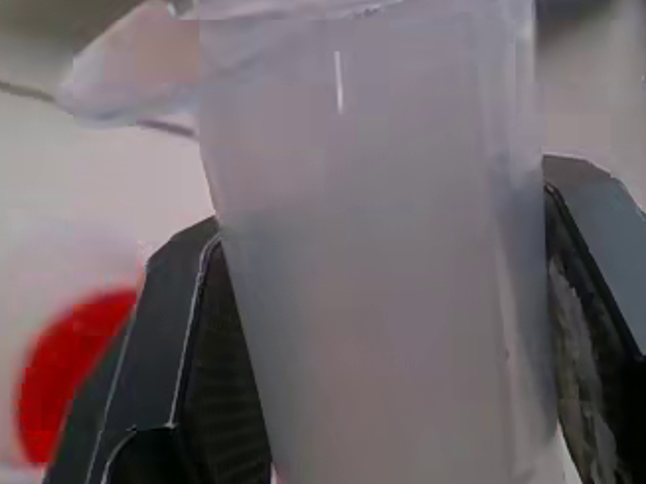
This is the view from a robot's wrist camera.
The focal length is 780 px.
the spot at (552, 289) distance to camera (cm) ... 8.0
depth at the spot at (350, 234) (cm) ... 7.6
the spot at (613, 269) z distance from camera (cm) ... 6.9
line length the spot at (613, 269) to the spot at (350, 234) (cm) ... 2.4
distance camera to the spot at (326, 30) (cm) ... 7.1
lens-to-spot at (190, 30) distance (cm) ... 7.5
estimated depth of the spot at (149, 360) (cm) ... 6.8
